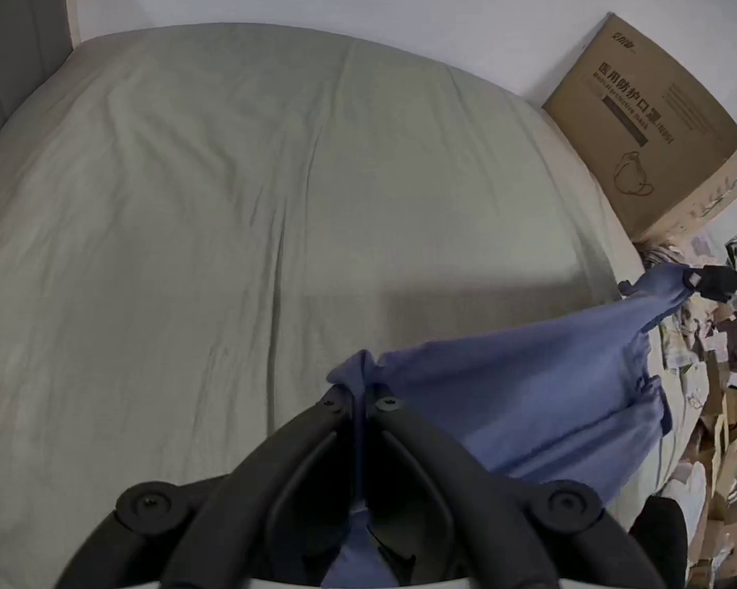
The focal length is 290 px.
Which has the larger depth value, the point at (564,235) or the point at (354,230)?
point at (564,235)
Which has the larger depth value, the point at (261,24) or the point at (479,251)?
point at (261,24)
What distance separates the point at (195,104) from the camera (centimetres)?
29.6
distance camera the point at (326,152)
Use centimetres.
32.7
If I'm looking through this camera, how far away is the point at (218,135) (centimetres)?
28.7
